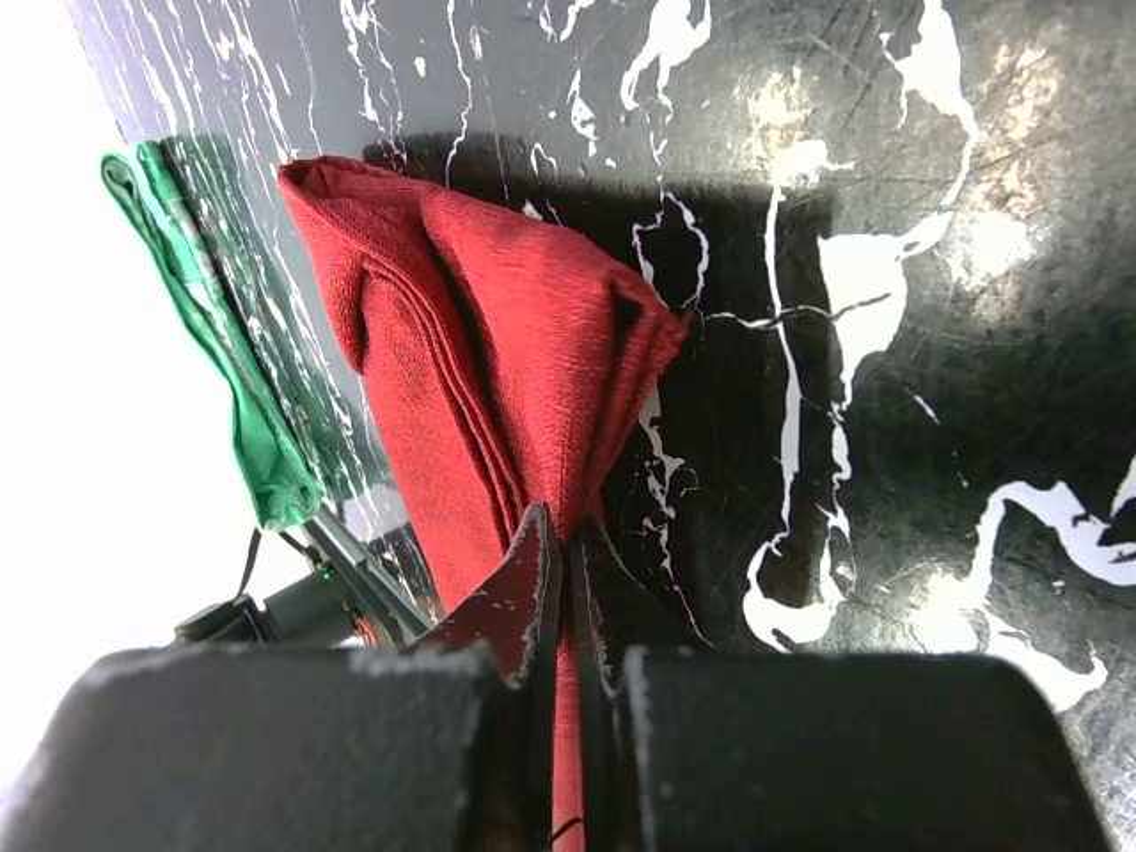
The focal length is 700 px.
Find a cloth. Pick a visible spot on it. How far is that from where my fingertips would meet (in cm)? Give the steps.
Where the fingertips would meet: at (566, 524), depth ≈ 14.9 cm
Cloth: at (286, 492), depth ≈ 51.5 cm
Ahead = object depth - fingertip depth = 51.5 - 14.9 = 36.6 cm
Right of the fingertips ≈ -21.3 cm
Down from the fingertips ≈ 2.4 cm
Total distance = √(ahead² + right² + down²) = √(36.6² + (-21.3)² + 2.4²) = 42.4 cm
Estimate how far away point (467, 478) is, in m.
0.21
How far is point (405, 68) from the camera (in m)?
0.17
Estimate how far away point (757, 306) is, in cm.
11.4
